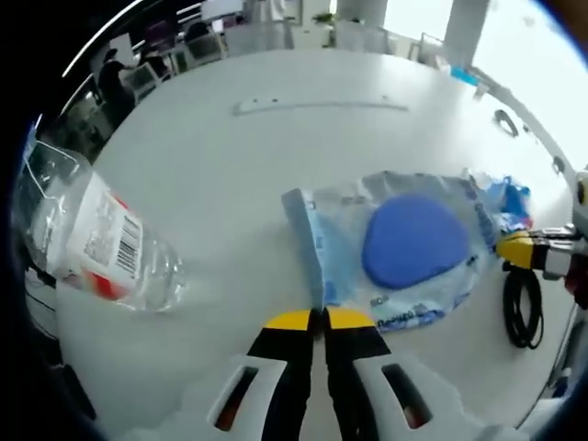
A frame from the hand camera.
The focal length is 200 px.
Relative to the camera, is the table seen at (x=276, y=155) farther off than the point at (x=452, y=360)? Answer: yes
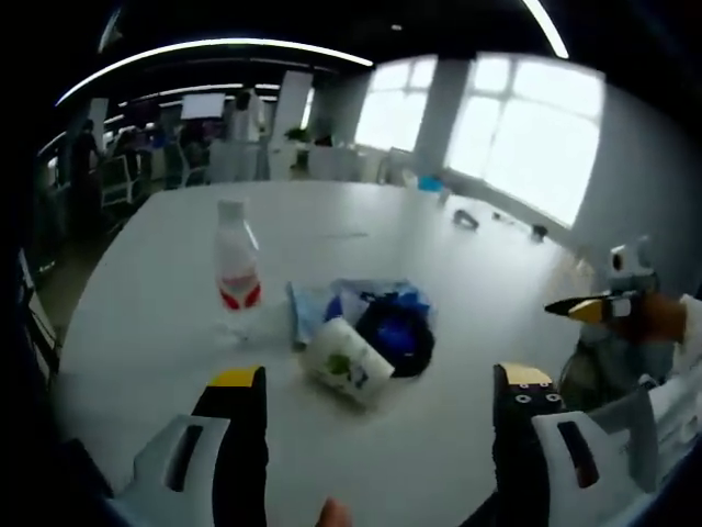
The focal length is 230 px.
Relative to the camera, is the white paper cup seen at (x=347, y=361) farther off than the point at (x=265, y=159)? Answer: no
